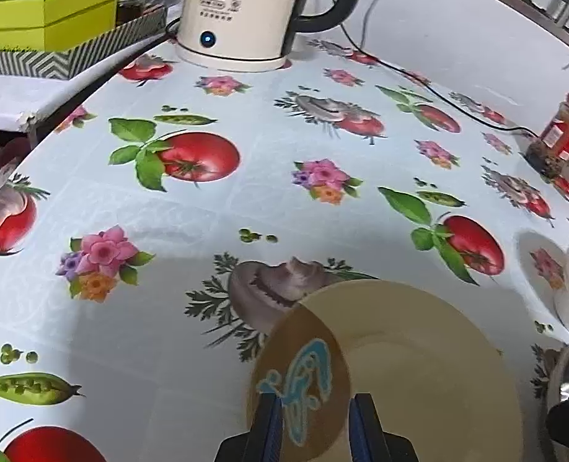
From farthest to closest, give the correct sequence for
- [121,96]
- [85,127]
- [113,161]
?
[121,96], [85,127], [113,161]

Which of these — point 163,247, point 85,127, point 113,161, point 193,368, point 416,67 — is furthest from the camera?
point 416,67

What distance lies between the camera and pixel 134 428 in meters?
0.15

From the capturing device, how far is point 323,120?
38.4 cm

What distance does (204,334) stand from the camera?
0.648ft

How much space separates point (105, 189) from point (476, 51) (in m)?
0.70

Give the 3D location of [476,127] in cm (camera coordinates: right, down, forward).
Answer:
(28.5, -17.0, 51.6)

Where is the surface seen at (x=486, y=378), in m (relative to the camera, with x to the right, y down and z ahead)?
(0.115, 0.080, 0.183)

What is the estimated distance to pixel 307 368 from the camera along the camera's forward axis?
0.554 feet

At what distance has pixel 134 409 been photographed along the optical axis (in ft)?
0.53

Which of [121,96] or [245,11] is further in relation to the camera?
[245,11]

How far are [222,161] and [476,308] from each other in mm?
226

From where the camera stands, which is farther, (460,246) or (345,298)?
(460,246)

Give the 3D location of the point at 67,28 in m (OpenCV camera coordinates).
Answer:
(-0.260, -0.259, 0.360)

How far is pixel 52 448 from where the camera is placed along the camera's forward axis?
0.449 feet

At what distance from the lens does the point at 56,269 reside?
0.667 ft

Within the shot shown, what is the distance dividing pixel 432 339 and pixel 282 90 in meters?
0.32

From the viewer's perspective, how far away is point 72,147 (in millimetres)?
279

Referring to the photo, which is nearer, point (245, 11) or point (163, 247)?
point (163, 247)

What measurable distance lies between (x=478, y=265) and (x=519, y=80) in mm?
582

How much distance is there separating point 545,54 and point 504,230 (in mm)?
529

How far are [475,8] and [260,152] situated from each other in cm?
57.8

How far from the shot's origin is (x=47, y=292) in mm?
192
